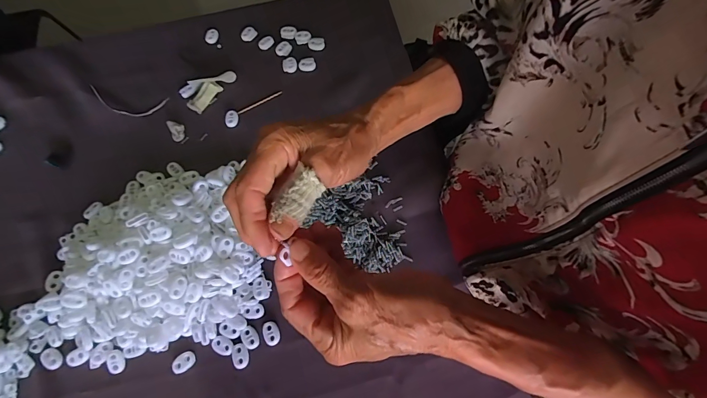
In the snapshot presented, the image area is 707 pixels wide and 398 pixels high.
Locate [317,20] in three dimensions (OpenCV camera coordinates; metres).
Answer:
(-0.049, -0.247, 0.514)

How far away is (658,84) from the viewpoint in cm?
19.9

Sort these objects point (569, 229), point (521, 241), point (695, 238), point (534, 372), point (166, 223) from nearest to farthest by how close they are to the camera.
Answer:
point (695, 238) → point (534, 372) → point (569, 229) → point (521, 241) → point (166, 223)

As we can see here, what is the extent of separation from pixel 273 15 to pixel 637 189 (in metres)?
0.480

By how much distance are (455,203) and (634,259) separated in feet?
0.545

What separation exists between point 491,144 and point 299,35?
1.005 ft

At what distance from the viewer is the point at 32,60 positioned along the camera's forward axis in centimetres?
50.2

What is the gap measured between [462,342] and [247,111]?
0.375 meters

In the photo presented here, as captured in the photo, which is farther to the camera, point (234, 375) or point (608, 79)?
point (234, 375)

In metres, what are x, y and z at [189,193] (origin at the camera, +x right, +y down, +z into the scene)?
(-0.178, -0.005, 0.400)

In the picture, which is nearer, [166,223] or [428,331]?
[428,331]

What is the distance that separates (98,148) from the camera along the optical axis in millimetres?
458

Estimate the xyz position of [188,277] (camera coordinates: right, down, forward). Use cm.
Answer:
(-16.4, 7.8, 36.7)

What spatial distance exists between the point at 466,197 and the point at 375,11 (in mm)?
306

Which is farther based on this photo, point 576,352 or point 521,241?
point 521,241

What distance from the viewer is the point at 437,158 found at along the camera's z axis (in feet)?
1.428

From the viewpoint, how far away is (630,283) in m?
0.246

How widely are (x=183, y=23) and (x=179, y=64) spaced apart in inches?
2.65

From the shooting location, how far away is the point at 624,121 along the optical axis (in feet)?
0.727

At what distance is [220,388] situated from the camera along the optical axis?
35.4 cm

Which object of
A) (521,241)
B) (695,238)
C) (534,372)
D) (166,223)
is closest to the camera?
(695,238)

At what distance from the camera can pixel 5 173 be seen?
449mm

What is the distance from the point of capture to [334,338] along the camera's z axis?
0.748ft
